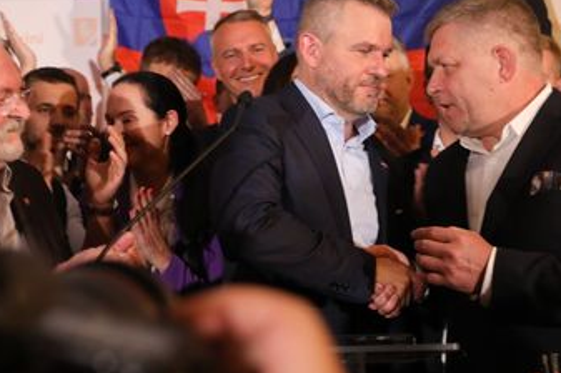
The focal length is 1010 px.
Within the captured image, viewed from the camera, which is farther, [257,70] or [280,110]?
[257,70]

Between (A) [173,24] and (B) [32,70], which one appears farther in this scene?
(A) [173,24]

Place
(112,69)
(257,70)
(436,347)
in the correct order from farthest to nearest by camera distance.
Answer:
(112,69) → (257,70) → (436,347)

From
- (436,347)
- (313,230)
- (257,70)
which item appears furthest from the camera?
(257,70)

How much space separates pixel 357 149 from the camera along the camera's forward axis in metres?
3.53

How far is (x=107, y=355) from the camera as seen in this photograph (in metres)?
0.41

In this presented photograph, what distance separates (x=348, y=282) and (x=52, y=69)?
2.92 m

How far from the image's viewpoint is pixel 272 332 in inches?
18.1

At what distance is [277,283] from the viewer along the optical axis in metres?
3.35

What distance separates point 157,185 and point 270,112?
2.96ft

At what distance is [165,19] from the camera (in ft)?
22.8

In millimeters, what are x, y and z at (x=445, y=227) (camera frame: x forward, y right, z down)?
(2909, 469, 117)

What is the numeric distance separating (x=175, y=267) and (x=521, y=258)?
4.83ft

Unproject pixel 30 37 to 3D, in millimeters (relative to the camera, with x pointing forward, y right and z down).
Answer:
(7432, -1836, -1094)

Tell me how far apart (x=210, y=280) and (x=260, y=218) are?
0.66 m

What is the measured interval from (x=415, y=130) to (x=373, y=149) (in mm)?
1253

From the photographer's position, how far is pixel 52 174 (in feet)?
16.2

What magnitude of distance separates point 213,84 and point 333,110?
136 inches

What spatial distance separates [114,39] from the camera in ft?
22.4

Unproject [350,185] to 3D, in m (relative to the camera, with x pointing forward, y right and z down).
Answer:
(3.48, 0.24, 0.00)

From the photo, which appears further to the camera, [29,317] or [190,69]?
[190,69]

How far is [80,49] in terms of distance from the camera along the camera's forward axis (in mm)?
7443

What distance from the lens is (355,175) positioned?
3514mm
